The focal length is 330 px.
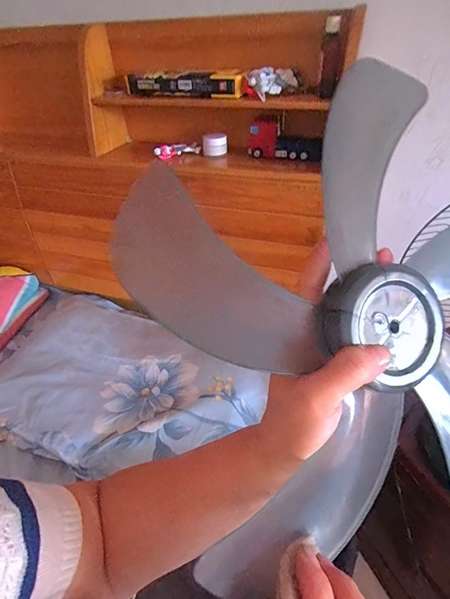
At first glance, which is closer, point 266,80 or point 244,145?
point 266,80

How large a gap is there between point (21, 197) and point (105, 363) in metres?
0.51

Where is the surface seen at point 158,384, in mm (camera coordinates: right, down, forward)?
(-143, 183, 720)

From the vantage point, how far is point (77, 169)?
800 millimetres

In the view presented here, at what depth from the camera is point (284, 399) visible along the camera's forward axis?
0.21 metres

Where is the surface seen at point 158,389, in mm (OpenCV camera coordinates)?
(-140, 190, 708)

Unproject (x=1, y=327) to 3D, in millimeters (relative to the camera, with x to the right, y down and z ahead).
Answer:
(-586, 73, 878)

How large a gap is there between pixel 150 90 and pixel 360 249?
67.1 cm

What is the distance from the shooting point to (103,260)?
2.950 ft

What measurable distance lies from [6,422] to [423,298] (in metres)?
0.76

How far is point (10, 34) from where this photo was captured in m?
0.90

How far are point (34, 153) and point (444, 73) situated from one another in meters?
0.90

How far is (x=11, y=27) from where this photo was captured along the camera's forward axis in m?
0.86

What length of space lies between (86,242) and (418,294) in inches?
32.21

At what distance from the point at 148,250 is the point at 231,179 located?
0.961 feet

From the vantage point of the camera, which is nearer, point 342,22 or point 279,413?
point 279,413

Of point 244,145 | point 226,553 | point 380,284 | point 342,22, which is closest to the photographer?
point 226,553

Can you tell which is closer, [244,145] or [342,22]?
[342,22]

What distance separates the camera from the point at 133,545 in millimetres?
255

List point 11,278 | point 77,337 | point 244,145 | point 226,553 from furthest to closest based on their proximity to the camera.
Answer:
point 11,278
point 77,337
point 244,145
point 226,553

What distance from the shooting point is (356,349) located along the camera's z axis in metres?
0.20

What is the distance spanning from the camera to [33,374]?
73.7 cm

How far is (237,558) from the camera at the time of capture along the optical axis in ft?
0.58
